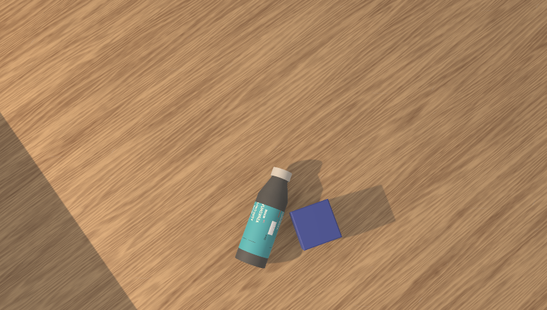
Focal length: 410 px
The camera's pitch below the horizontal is 80°.
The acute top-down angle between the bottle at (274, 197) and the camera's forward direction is 19°.
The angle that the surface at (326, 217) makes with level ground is 0°.
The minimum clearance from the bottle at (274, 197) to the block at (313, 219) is 0.7 cm.
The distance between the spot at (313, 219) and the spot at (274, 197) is 6.3 cm.
